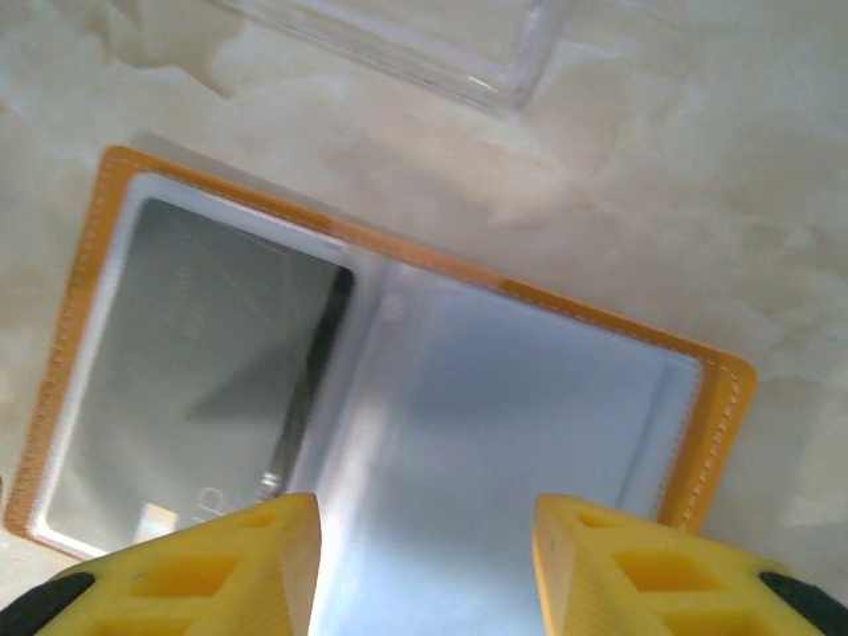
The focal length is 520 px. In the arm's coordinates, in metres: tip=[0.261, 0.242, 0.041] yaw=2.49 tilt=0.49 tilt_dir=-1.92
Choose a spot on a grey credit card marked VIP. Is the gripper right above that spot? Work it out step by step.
Grey credit card marked VIP: at (184, 383)
Where the gripper would land: (443, 482)
Gap right in the picture ≈ -0.060 m
Gap up in the picture ≈ 0.022 m
Picture right, in the arm's axes = (cos(yaw), sin(yaw)) = (cos(2.49), sin(2.49)) = (-0.795, 0.606)
Picture up, in the arm's axes = (-sin(yaw), cos(yaw)) = (-0.606, -0.795)
Move = gap right · picture right + gap up · picture up = -0.060 · (-0.795, 0.606) + 0.022 · (-0.606, -0.795) = (0.034, -0.054) m
Goal = tip + move = (0.261, 0.242) + (0.034, -0.054) = (0.295, 0.188) m
Distance to move = √(0.034² + (-0.054)²) = 0.064 m
Lined up (within 0.02 m)? 0.064 ≥ 0.02, so no
